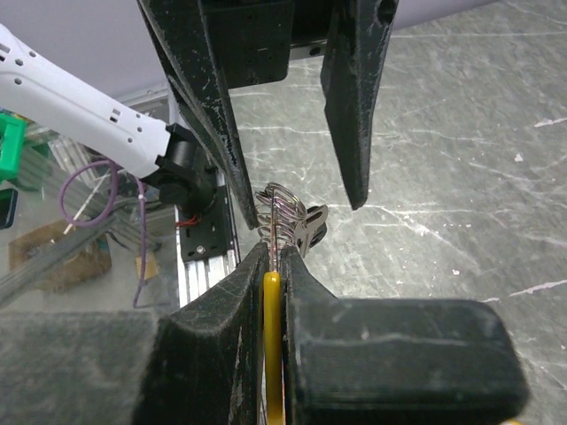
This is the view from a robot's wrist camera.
How far does the spot at pixel column 280, row 299 lie from the point of view of this shot, in cm? 11.0
Camera distance of the spot at pixel column 543, row 275, in cm? 43.6
Distance of the spot at pixel column 195, row 212 from the lens, in cm? 53.1
Depth to the spot at pixel column 458, row 374, please. Measure in cm. 3.0
The yellow key tag at column 272, row 336 vs the spot at pixel column 438, row 234, which is nearer the lens? yellow key tag at column 272, row 336
Tell me the distance from the camera to the spot at pixel column 300, row 50. Measure in cm. 17.3
What's the range from the camera to the spot at pixel column 299, row 92, in cm? 63.2
